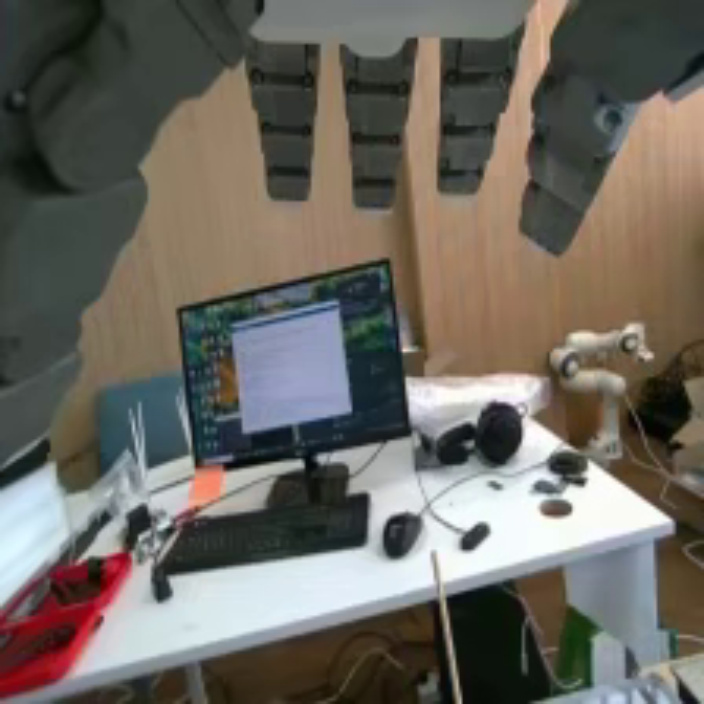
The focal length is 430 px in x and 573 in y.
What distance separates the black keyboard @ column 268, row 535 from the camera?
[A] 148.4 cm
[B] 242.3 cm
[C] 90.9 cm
C
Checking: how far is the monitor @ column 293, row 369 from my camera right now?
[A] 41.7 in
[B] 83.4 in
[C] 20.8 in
A
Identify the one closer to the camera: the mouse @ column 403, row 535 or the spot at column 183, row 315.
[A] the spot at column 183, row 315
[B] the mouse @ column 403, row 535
B
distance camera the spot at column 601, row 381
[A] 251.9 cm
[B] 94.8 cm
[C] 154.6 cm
A
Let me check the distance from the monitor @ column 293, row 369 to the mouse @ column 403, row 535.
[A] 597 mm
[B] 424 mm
B
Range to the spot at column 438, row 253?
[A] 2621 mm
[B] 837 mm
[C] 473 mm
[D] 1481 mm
A
